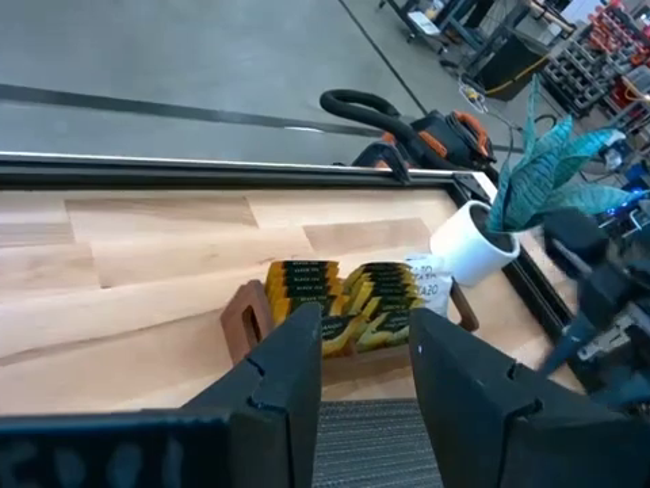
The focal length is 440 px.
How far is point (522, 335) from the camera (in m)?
0.60
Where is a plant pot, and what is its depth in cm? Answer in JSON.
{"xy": [477, 250], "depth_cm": 56.0}
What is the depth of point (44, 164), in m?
0.35
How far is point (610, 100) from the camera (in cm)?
415.7
